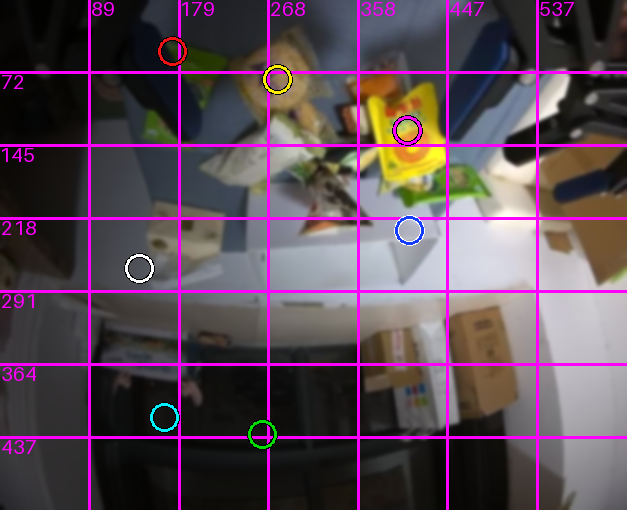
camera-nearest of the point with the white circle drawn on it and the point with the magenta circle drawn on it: The point with the magenta circle drawn on it
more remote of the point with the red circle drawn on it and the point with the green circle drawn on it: The point with the green circle drawn on it
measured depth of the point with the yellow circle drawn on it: 0.250 m
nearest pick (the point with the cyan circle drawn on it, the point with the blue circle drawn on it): The point with the blue circle drawn on it
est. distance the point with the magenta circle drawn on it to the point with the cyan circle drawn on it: 1.175 m
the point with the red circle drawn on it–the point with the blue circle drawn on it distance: 0.390 m
